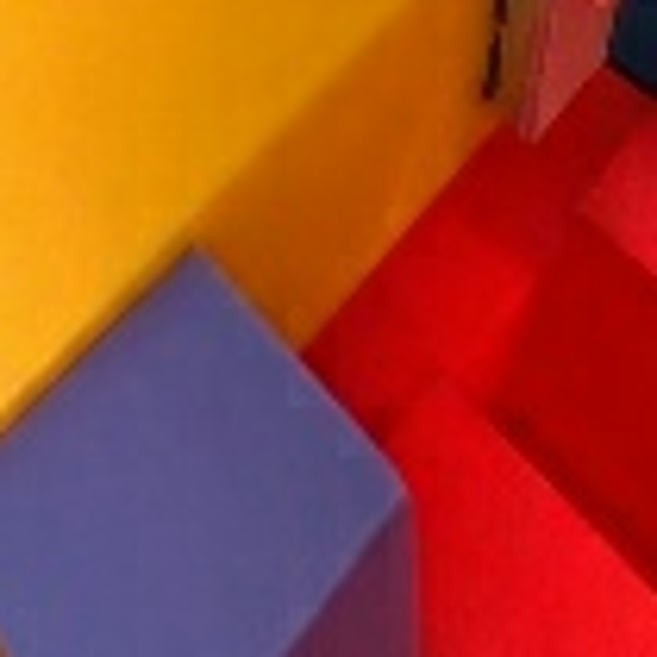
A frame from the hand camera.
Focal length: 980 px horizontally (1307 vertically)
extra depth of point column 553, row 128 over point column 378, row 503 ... 4 inches
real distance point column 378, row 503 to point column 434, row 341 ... 3 inches
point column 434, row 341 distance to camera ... 7 inches
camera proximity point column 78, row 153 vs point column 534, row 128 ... point column 78, row 153
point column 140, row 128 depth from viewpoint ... 4 inches
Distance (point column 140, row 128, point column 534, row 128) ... 2 inches
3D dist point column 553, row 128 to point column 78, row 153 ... 4 inches
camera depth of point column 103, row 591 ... 3 inches
